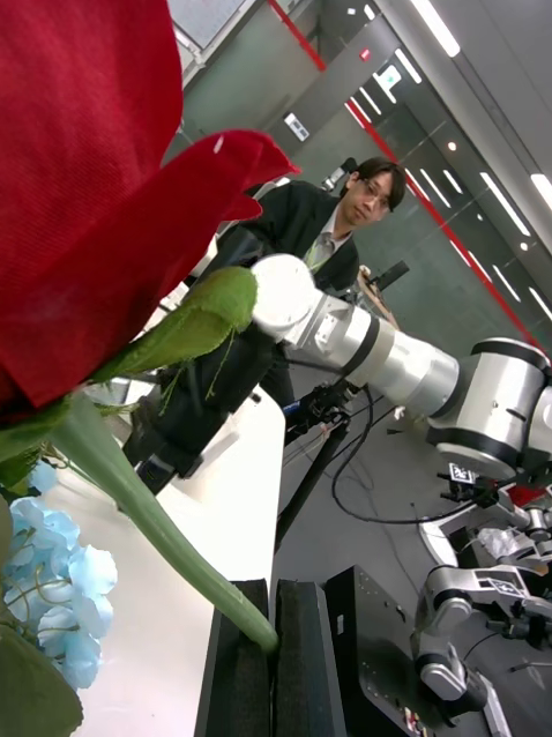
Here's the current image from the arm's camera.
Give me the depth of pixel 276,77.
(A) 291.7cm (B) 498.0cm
B
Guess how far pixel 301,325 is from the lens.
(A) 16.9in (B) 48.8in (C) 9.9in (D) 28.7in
A
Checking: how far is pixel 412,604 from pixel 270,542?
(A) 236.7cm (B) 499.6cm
A
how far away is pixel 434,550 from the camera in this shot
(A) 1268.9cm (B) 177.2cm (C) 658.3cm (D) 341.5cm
D
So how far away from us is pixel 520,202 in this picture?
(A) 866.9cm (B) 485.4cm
B
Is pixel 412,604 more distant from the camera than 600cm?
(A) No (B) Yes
A
